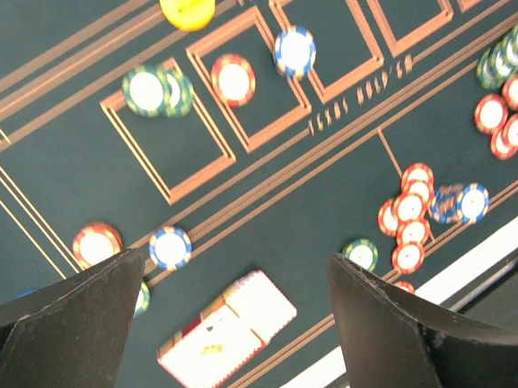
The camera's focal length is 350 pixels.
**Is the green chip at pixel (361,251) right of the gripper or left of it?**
Right.

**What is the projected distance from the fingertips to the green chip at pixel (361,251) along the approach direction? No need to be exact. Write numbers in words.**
Thirteen centimetres.

